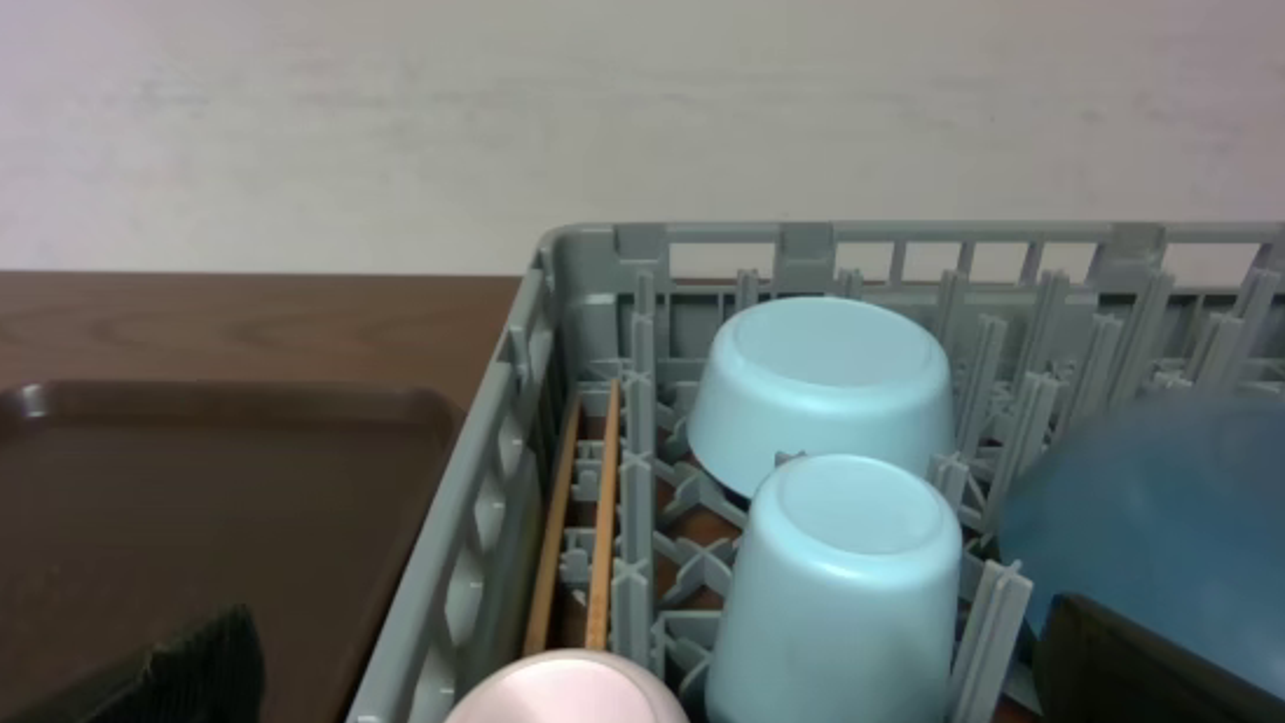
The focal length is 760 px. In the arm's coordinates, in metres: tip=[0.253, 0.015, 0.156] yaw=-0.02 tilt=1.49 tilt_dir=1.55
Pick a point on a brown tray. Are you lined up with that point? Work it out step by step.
Brown tray: pixel (129, 504)
Where the gripper would land, going straight down: below the image
Gap right in the image ≈ -0.264 m
Gap up in the image ≈ 0.229 m
Image right, in the arm's axes = (cos(yaw), sin(yaw)) = (cos(-0.02), sin(-0.02)) = (1.000, -0.020)
Image up, in the arm's axes = (-sin(yaw), cos(yaw)) = (0.020, 1.000)
Move = gap right × image right + gap up × image up = -0.264 × (1.000, -0.020) + 0.229 × (0.020, 1.000) = (-0.259, 0.234) m
Goal = tip + move = (0.253, 0.015) + (-0.259, 0.234) = (-0.006, 0.249) m
Distance to move = √((-0.259)² + 0.234²) = 0.349 m
Lined up (within 0.02 m)? 0.349 ≥ 0.02, so no
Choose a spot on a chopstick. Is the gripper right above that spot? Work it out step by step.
Chopstick: pixel (541, 614)
Where the gripper would land, going straight down: below the image
Gap right in the image ≈ -0.048 m
Gap up in the image ≈ 0.149 m
Image right, in the arm's axes = (cos(yaw), sin(yaw)) = (cos(-0.02), sin(-0.02)) = (1.000, -0.020)
Image up, in the arm's axes = (-sin(yaw), cos(yaw)) = (0.020, 1.000)
Move = gap right × image right + gap up × image up = -0.048 × (1.000, -0.020) + 0.149 × (0.020, 1.000) = (-0.045, 0.150) m
Goal = tip + move = (0.253, 0.015) + (-0.045, 0.150) = (0.208, 0.165) m
Distance to move = √((-0.045)² + 0.150²) = 0.157 m
Lined up (within 0.02 m)? 0.157 ≥ 0.02, so no
